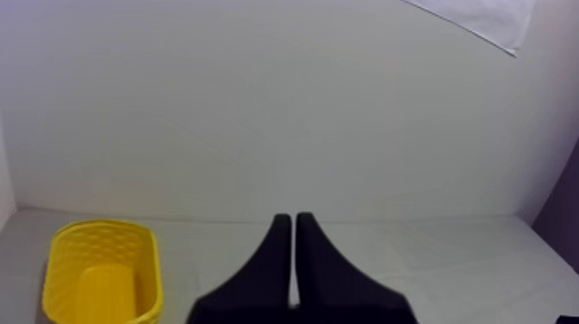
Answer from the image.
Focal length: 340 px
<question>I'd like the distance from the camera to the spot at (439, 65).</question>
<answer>About 72.3 cm from the camera.</answer>
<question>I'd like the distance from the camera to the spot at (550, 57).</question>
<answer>About 78.2 cm from the camera.</answer>
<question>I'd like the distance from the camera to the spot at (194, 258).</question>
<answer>About 66.6 cm from the camera.</answer>
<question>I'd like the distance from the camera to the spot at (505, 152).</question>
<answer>About 91.3 cm from the camera.</answer>
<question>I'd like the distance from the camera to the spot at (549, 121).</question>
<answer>About 90.3 cm from the camera.</answer>
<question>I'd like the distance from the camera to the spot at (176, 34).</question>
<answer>About 56.1 cm from the camera.</answer>
